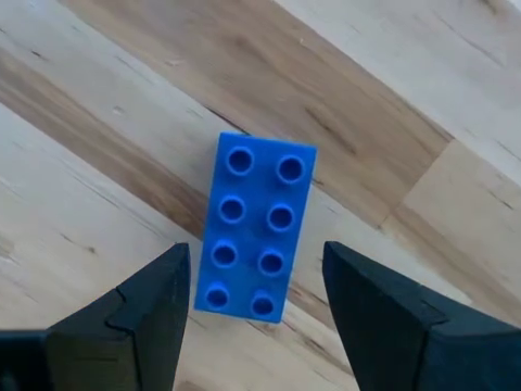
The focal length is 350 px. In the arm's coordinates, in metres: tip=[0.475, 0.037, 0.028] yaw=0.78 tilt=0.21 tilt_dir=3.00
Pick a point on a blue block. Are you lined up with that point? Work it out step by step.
Blue block: at (255, 226)
Going straight down, the gripper lands at: (260, 246)
Gap right in the image ≈ -0.001 m
Gap up in the image ≈ 0.007 m
Image right, in the arm's axes = (cos(yaw), sin(yaw)) = (cos(0.78), sin(0.78)) = (0.711, 0.703)
Image up, in the arm's axes = (-sin(yaw), cos(yaw)) = (-0.703, 0.711)
Move = gap right × image right + gap up × image up = -0.001 × (0.711, 0.703) + 0.007 × (-0.703, 0.711) = (-0.006, 0.004) m
New position = tip + move = (0.475, 0.037) + (-0.006, 0.004) = (0.469, 0.041) m
Distance to move = √((-0.006)² + 0.004²) = 0.007 m
Lined up (within 0.02 m)? 0.007 < 0.02, so yes
